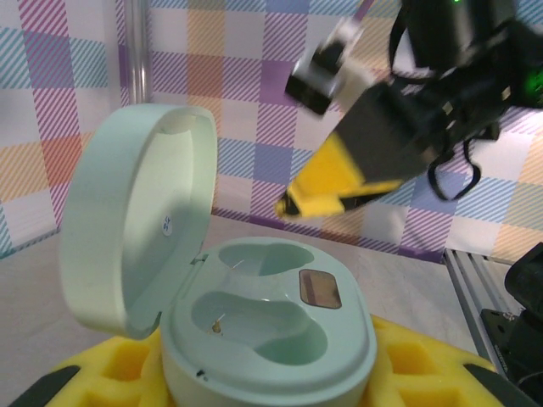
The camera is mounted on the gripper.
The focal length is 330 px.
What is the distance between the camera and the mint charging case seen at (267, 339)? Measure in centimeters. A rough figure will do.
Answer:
Estimated at 6 centimeters.
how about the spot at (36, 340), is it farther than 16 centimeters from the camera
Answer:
yes
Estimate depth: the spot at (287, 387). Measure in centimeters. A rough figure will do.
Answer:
The depth is 5 centimeters.
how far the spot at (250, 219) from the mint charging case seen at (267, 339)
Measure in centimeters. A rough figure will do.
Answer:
Close to 77 centimeters.
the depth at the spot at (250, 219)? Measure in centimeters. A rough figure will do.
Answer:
83 centimeters from the camera.
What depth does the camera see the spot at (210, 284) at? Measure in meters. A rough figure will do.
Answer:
0.07 meters or so.
